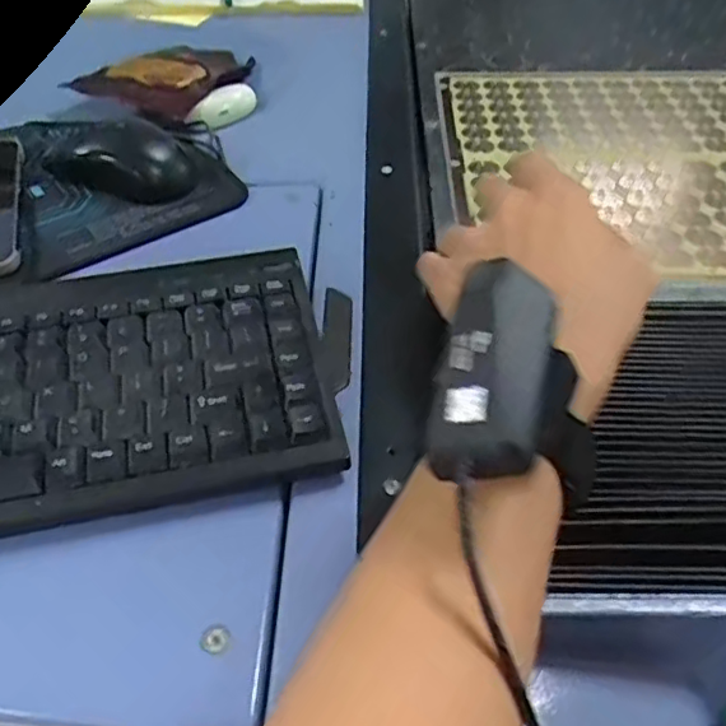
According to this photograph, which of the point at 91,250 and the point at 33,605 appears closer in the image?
the point at 33,605

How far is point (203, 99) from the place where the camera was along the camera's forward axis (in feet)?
1.97

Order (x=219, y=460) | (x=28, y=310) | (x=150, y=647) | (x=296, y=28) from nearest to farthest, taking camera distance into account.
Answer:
(x=150, y=647)
(x=219, y=460)
(x=28, y=310)
(x=296, y=28)

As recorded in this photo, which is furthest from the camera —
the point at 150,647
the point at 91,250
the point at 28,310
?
the point at 91,250

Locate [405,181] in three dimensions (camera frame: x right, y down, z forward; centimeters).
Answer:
(3.0, -12.7, 50.1)

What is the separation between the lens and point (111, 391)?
0.32 meters

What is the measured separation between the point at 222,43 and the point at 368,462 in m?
0.56

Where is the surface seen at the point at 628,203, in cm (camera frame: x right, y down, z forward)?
(17.4, -10.5, 46.8)

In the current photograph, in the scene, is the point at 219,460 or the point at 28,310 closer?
the point at 219,460

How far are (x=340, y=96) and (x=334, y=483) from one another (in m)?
0.42

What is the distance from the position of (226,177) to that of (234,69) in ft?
0.78

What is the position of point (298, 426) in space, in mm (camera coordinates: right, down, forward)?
(-28, 27, 309)

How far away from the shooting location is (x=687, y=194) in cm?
47.7

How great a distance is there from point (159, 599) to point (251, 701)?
52 millimetres

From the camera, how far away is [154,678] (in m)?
0.25

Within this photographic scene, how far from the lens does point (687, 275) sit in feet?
1.36

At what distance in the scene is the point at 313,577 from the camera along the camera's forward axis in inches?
11.10

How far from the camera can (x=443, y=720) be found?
0.19 m

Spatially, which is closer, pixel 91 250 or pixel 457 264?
pixel 457 264

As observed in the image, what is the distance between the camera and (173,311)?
35.8cm

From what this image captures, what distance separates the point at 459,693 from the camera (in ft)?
0.65

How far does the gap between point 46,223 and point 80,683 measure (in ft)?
1.00

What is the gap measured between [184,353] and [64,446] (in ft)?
0.22
